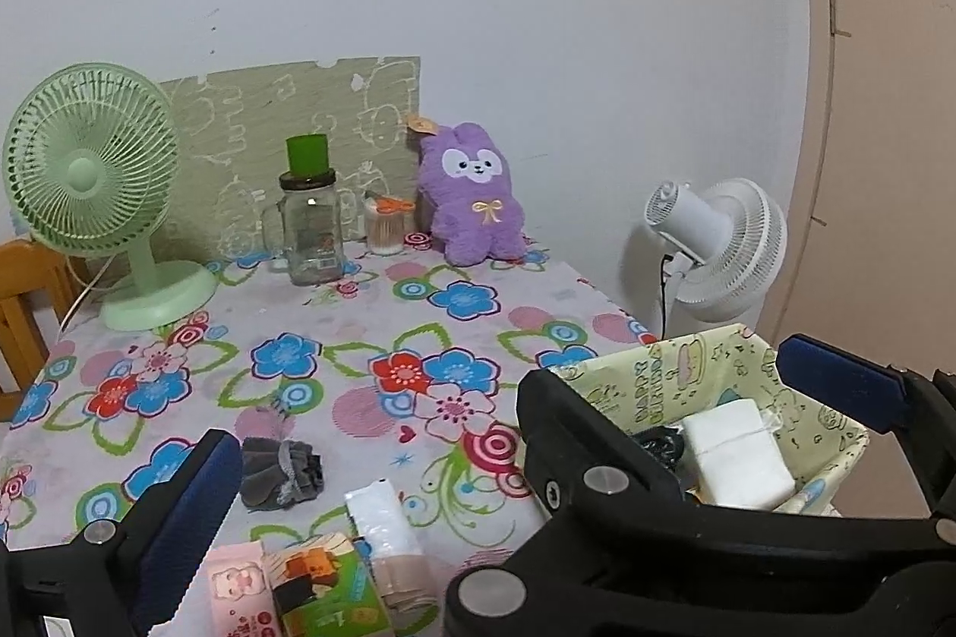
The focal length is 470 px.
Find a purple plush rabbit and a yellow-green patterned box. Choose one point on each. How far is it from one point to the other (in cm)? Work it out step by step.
Purple plush rabbit: pixel (475, 193), depth ~ 62.6 cm
Yellow-green patterned box: pixel (703, 373), depth ~ 31.3 cm
Difference across the image ~ 25.2 cm
Depth difference = 62.6 - 31.3 = 31.3 cm
Straight-line distance = sqrt(difference across the image**2 + depth difference**2) = sqrt(25.2**2 + 31.3**2) = 40.2 cm
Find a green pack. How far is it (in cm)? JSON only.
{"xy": [331, 602], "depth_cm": 21.4}
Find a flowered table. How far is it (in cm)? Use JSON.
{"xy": [337, 351], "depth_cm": 46.7}
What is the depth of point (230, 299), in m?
0.57
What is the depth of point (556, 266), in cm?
63.9
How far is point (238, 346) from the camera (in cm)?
47.8
